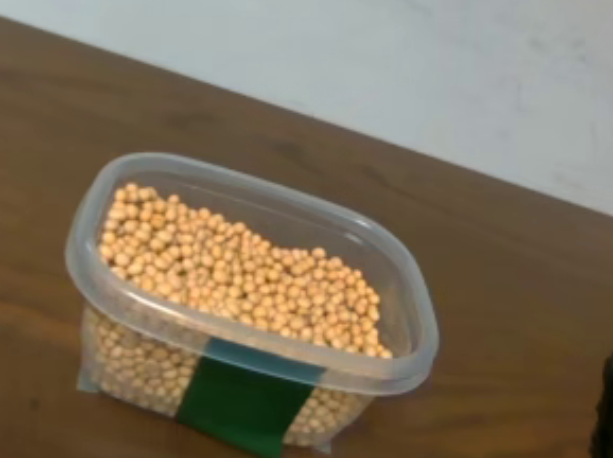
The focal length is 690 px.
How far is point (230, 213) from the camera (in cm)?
34.4
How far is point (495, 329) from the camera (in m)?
0.431
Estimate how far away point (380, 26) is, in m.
0.602
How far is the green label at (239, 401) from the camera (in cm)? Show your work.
Actual span ≈ 4.5 cm
Edge pixels: (192, 381), (290, 423)
Apparent span = √((290 − 192)² + (423 − 381)²) = 107 px
Distance = focal length × actual span ÷ apparent span = 690 × 4.5 ÷ 107 = 29.0 cm
